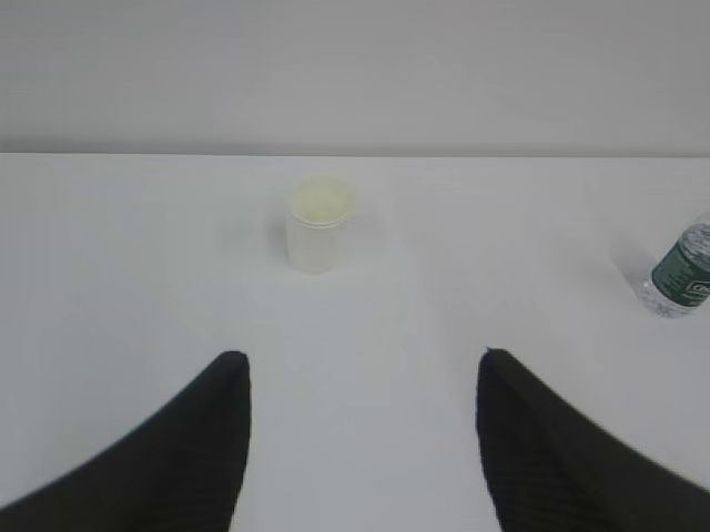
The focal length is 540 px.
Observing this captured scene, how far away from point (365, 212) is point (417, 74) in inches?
7.18

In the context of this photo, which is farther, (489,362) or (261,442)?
(261,442)

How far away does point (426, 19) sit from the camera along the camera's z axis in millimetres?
612

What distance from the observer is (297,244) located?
53.2 cm

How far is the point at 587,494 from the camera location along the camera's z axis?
7.3cm

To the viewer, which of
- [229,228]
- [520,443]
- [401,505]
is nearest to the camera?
[520,443]

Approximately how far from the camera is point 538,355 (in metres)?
0.54

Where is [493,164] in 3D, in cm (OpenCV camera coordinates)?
(19.1, -11.5, 75.5)

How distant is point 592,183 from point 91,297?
63.8 cm

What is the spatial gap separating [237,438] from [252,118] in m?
0.62

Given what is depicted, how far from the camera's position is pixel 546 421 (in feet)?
0.29

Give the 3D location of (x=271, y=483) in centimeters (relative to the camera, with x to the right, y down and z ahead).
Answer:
(-6.3, 17.8, 41.5)

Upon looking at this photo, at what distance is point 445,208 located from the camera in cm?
67.5

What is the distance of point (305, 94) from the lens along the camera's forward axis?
668 millimetres

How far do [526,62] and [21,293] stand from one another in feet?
2.00

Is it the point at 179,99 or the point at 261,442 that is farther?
the point at 179,99

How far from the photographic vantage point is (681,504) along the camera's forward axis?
65mm
